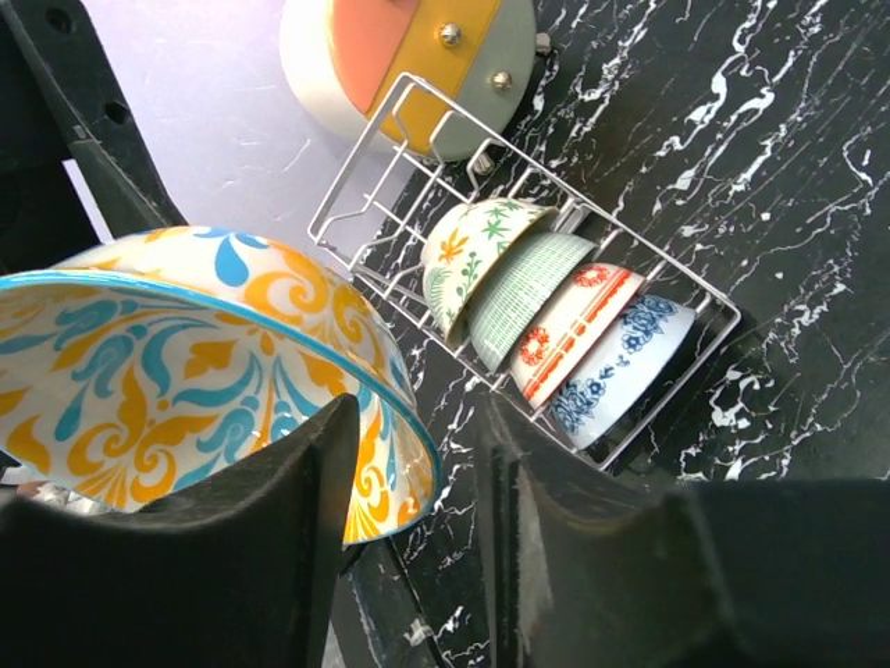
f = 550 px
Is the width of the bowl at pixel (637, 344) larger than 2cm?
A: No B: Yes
B
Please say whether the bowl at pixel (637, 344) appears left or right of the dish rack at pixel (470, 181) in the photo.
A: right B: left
A
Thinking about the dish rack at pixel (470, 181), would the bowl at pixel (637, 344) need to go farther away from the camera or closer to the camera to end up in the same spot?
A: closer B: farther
B
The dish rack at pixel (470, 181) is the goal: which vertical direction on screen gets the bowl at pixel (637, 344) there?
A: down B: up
B
